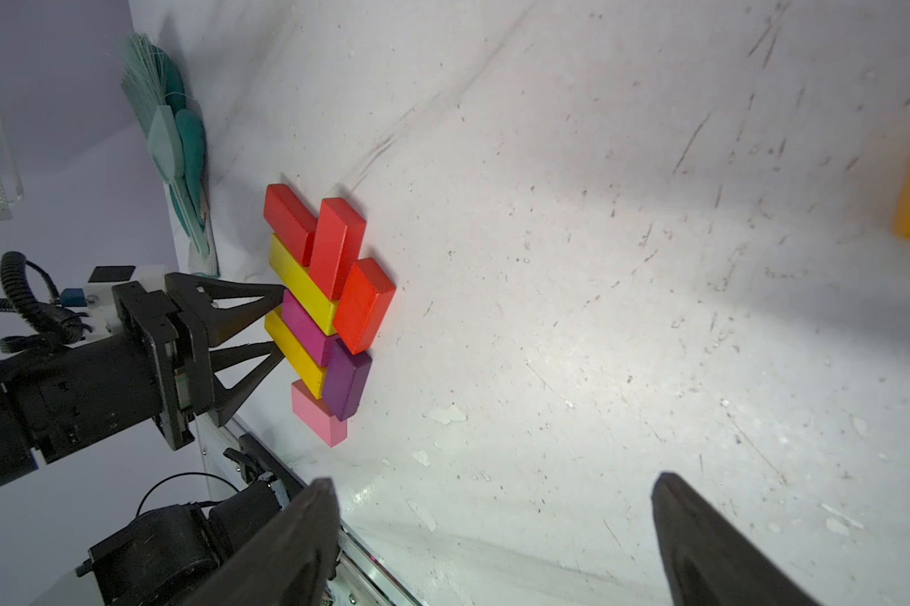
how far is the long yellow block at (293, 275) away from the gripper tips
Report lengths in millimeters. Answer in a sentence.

Distance from the claw tips to the long yellow block at (293, 275) is estimated at 255 mm.

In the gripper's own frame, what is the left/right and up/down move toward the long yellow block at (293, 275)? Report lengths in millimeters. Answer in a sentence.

Aligning the claw with the long yellow block at (293, 275) in gripper coordinates takes 154 mm left and 39 mm down.

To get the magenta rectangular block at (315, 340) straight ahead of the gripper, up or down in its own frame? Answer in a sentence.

To aim directly at the magenta rectangular block at (315, 340), the end effector must shift, in its own frame, down.

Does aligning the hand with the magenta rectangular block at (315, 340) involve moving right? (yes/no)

No

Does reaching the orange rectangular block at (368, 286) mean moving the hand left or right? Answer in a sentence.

To reach the orange rectangular block at (368, 286), the hand has to go left.

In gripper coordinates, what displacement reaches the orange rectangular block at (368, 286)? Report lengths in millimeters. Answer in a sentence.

The hand-frame displacement from the fingertips to the orange rectangular block at (368, 286) is 78 mm left, 20 mm down and 147 mm forward.

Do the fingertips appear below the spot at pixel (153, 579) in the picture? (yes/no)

No.

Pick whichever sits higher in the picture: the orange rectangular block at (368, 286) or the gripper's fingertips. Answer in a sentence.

The orange rectangular block at (368, 286) is higher in the picture.

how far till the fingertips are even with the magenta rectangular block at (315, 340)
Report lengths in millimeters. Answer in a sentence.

The gripper's remaining advance to be level with the magenta rectangular block at (315, 340) is 177 mm.

